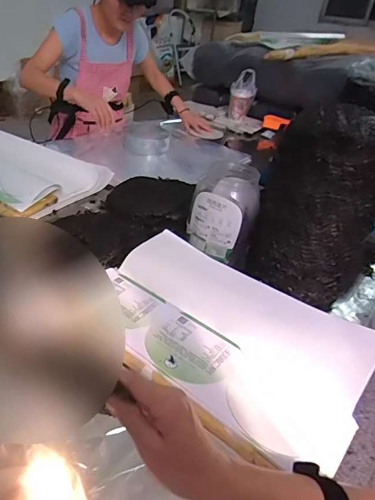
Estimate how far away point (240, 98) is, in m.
1.74
